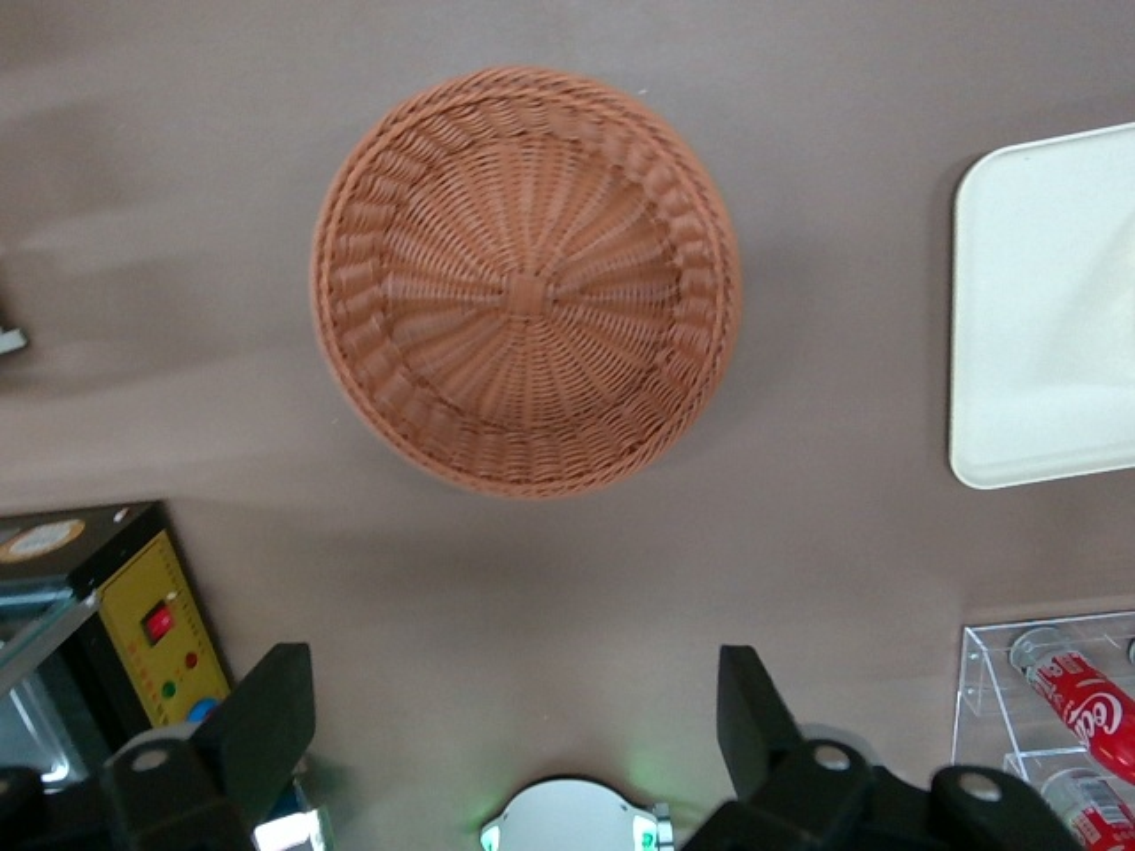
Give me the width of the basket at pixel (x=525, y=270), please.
about 28.7 centimetres
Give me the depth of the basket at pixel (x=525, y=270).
about 49.8 centimetres
